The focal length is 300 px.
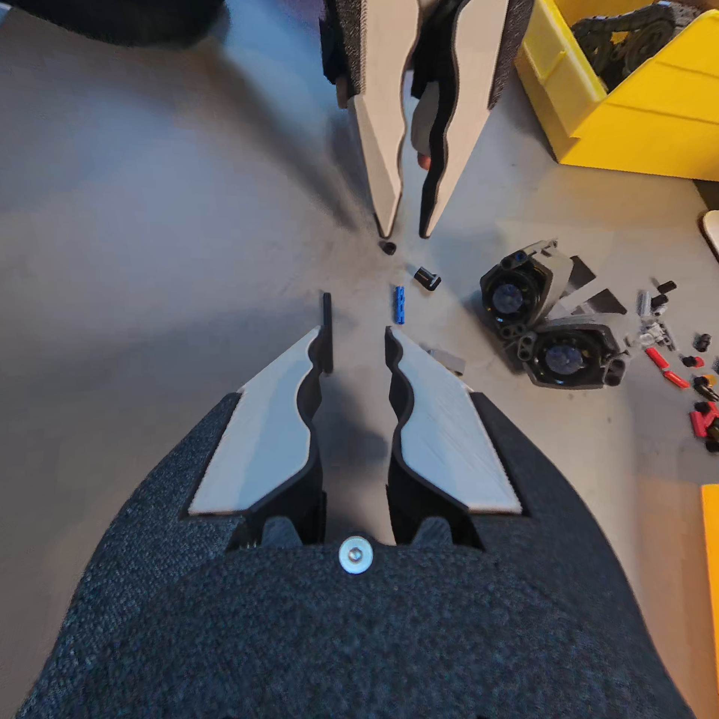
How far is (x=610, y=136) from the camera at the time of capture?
0.793 feet

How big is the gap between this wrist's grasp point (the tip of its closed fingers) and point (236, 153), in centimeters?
15.0

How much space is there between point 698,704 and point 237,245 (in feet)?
1.068

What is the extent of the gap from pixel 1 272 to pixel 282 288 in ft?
0.424

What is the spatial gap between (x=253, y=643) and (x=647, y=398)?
258mm

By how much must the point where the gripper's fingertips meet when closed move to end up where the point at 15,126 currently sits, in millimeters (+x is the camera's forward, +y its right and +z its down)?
(17, -193, -117)

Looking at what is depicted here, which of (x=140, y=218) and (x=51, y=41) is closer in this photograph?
(x=140, y=218)

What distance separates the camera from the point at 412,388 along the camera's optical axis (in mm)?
96

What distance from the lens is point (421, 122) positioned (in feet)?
0.592

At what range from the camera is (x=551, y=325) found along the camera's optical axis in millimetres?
163

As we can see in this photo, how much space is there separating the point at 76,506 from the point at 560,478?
0.169 metres

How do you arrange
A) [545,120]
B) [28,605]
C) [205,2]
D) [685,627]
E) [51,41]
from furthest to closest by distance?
[545,120] → [205,2] → [51,41] → [685,627] → [28,605]

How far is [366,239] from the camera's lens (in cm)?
19.5

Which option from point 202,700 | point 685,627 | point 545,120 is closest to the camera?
point 202,700

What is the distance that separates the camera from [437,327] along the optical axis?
18.4 cm

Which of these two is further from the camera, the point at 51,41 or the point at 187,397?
the point at 51,41

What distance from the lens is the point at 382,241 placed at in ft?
0.648

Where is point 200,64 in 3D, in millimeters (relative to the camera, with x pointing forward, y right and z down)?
(216, -114, -211)

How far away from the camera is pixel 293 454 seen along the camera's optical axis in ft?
0.241

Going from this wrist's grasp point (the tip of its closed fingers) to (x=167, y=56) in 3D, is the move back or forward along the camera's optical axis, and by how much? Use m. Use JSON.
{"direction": "forward", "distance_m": 0.059}

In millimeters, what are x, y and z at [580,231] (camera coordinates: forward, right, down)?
(243, 178, -103)

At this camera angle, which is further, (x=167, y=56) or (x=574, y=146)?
(x=574, y=146)

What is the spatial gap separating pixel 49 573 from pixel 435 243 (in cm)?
24.9

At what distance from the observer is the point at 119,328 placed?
14.6 cm

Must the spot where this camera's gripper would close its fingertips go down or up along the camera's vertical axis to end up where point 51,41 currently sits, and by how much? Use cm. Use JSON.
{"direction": "up", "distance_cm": 19.1}

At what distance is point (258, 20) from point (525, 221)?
0.271 m

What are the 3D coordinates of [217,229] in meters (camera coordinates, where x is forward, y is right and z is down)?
(0.175, -0.083, -0.076)
